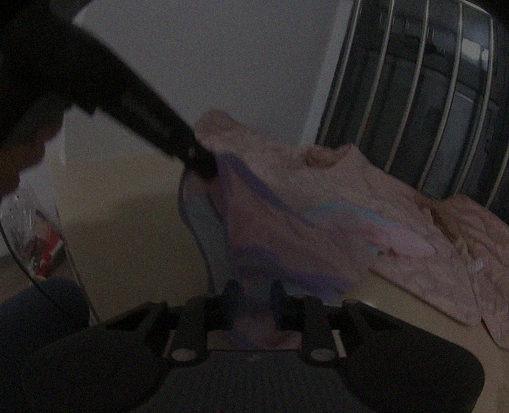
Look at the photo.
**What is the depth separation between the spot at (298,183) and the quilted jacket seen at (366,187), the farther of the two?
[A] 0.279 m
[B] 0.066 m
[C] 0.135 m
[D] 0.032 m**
[C]

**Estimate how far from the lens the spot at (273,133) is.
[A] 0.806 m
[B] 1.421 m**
[A]

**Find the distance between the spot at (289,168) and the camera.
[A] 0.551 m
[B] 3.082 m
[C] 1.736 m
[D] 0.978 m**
[A]

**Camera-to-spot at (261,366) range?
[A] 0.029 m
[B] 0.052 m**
[B]

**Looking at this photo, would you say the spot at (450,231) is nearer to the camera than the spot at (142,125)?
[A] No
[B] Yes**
[A]

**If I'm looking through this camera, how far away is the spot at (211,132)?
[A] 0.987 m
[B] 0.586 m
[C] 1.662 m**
[B]

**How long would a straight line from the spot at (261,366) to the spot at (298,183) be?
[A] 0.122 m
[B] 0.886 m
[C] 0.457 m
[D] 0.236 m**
[C]

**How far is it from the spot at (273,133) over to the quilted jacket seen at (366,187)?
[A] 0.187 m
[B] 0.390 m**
[B]

